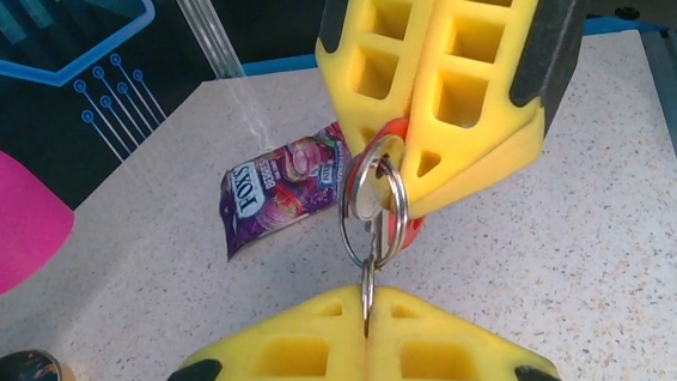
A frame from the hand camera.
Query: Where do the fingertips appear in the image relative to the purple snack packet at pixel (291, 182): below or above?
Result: below
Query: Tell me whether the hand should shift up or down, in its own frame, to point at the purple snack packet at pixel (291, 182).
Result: down
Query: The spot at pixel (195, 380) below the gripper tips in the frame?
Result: yep
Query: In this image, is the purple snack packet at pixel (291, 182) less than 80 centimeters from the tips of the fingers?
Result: yep
